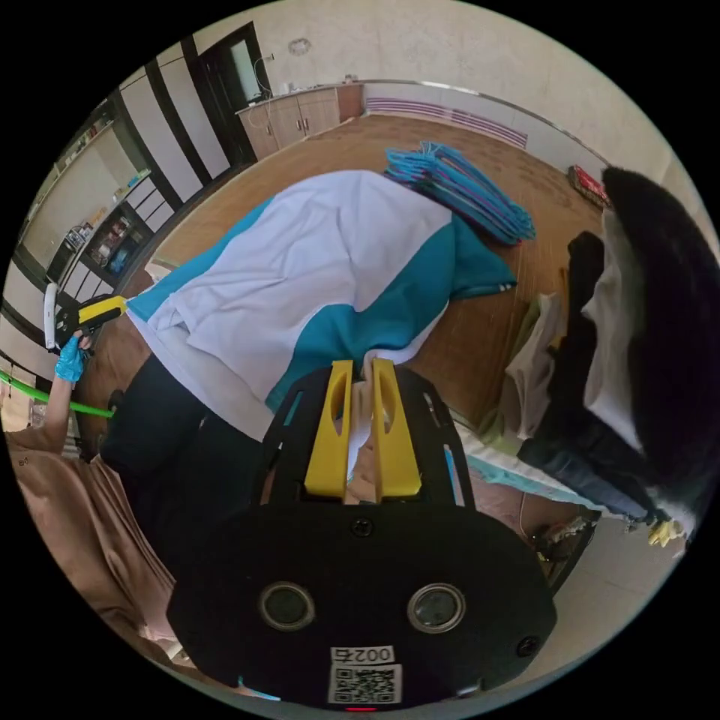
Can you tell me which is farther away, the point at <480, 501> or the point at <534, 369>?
the point at <480, 501>
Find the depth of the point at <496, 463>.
292 mm
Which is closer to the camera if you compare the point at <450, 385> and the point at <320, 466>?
the point at <320, 466>
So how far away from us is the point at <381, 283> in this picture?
332 mm
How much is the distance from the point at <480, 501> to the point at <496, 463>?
662 mm
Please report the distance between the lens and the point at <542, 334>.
261 mm
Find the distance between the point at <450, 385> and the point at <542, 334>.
179 mm
